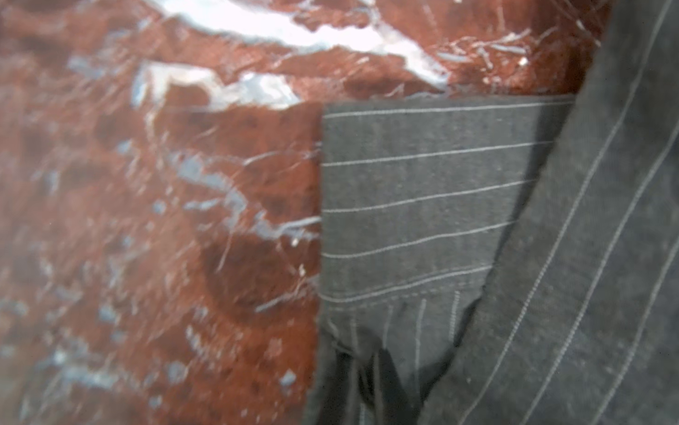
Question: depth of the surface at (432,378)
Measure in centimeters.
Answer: Roughly 10.4 cm.

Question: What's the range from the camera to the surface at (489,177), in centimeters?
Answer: Roughly 9.4 cm.

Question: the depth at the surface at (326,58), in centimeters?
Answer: Roughly 8.2 cm.

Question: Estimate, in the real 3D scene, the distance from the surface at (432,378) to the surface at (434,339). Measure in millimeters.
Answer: Roughly 12 mm.

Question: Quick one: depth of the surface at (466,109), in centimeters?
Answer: Roughly 8.9 cm.

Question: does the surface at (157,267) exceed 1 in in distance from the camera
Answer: Yes.

